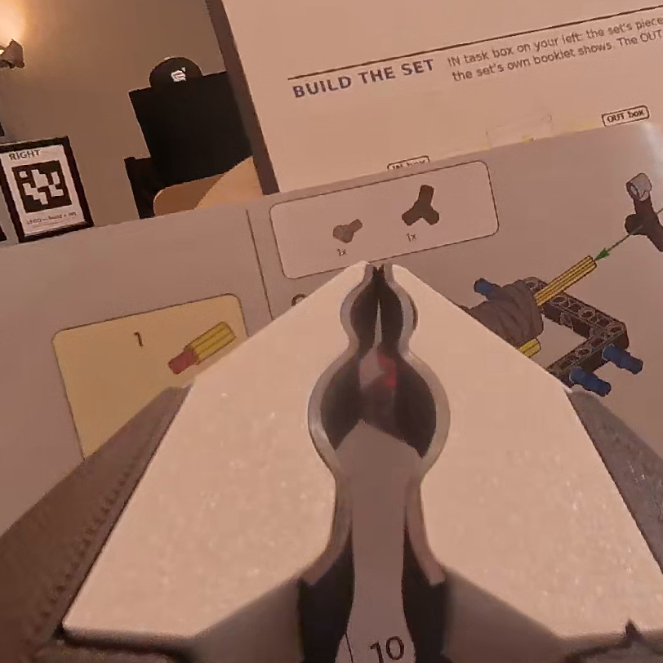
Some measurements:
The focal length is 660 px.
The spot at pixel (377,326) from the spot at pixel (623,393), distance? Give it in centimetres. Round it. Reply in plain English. The estimated distance from the spot at pixel (623,393) to the spot at pixel (377,326) is 7cm.
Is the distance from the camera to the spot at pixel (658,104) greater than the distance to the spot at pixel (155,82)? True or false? false
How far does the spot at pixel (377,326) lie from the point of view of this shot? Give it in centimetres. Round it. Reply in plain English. From the viewpoint of this photo, the spot at pixel (377,326) is 14cm away.
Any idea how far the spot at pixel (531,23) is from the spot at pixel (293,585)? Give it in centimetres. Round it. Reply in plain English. Taking depth into account, the spot at pixel (531,23) and the spot at pixel (293,585) are 19cm apart.
